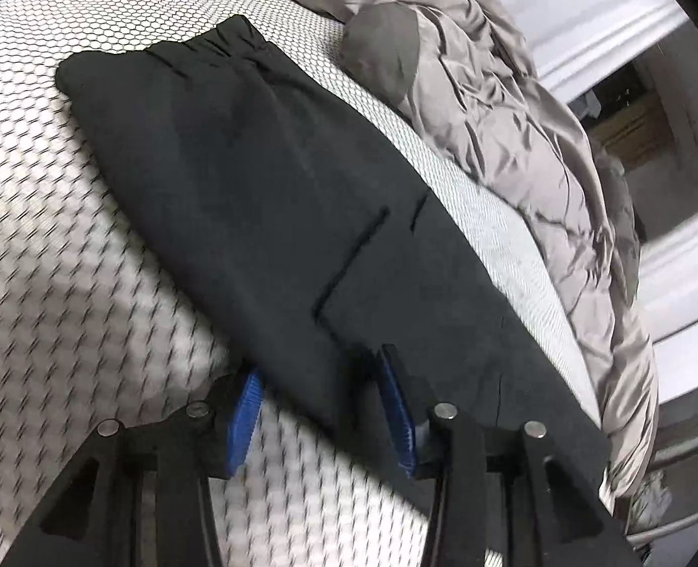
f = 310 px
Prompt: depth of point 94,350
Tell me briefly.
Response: In camera coordinates, point 94,350 has a depth of 3.4 inches.

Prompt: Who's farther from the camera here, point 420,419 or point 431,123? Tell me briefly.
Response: Between point 420,419 and point 431,123, the object deeper in the scene is point 431,123.

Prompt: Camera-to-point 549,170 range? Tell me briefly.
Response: Point 549,170 appears at a camera distance of 19.7 inches.

